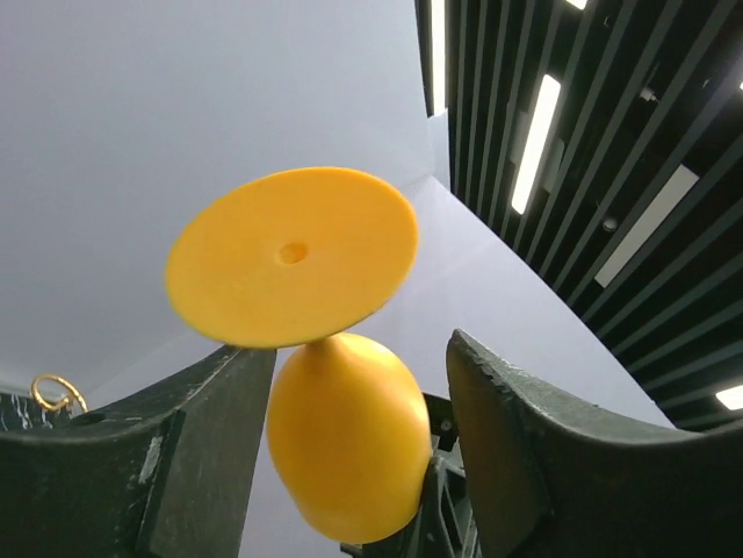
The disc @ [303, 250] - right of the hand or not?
No
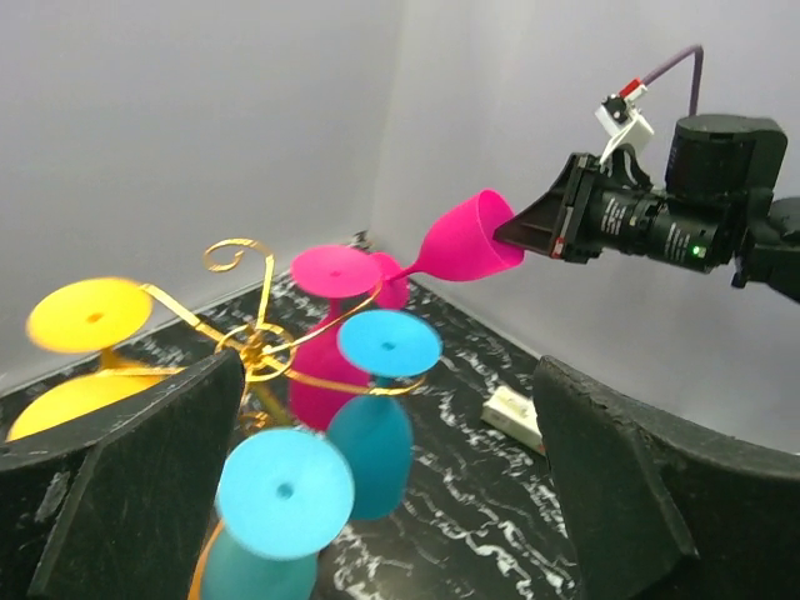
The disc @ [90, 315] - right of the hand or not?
No
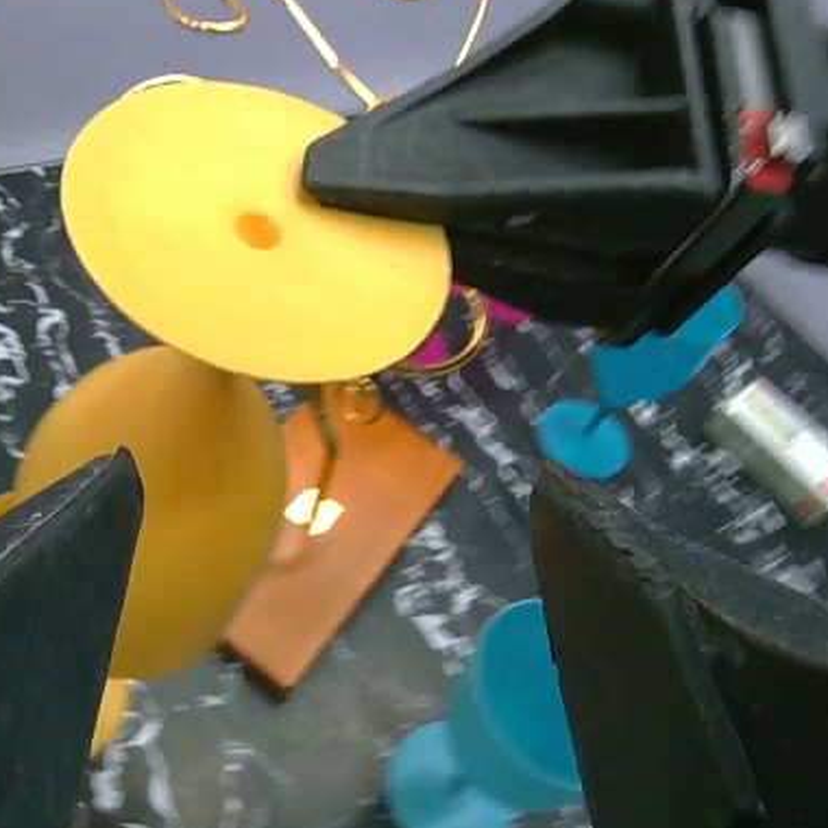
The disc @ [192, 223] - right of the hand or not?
No
